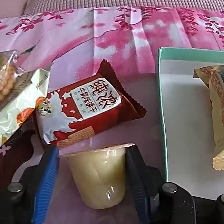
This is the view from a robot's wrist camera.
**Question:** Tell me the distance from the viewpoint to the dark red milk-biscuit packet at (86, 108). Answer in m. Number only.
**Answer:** 0.145

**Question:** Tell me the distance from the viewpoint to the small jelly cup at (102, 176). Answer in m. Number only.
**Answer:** 0.109

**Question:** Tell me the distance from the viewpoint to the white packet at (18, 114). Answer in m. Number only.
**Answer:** 0.138

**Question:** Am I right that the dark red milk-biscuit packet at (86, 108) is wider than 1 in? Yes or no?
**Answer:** yes

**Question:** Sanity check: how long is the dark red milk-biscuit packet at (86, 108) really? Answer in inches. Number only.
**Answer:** 2.8

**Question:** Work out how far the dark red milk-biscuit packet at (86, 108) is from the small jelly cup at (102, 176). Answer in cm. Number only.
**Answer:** 5.3

